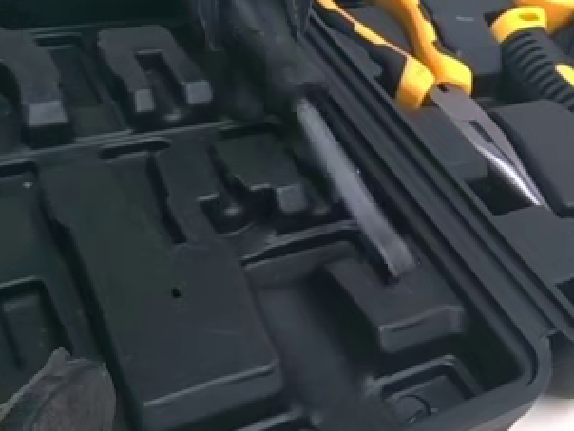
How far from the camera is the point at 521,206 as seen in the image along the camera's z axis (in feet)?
0.813

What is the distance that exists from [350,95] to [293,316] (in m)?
0.091

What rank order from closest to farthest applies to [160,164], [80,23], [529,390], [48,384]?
[48,384] → [529,390] → [160,164] → [80,23]

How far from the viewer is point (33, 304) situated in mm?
201

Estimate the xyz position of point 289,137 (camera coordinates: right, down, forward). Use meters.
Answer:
(0.001, -0.025, 0.253)

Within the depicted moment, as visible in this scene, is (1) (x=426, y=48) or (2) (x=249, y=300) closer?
(2) (x=249, y=300)

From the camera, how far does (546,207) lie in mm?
238

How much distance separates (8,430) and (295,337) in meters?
0.135

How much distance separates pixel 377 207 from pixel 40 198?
10.0 centimetres

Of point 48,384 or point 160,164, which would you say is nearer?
point 48,384

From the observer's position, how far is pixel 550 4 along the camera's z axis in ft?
1.118

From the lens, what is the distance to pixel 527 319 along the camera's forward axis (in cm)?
20.0

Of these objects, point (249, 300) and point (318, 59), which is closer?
point (249, 300)

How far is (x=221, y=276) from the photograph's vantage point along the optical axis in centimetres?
20.3

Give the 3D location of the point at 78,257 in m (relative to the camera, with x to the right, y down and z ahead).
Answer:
(-0.055, 0.012, 0.201)

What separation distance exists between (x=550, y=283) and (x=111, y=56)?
0.167m

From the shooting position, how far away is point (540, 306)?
204 millimetres

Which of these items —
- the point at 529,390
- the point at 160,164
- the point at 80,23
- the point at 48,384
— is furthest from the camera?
the point at 80,23

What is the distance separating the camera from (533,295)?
208 millimetres

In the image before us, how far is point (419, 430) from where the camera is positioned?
0.552 feet

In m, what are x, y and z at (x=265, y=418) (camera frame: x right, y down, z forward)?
(-0.006, 0.051, 0.183)

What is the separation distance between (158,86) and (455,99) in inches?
4.25
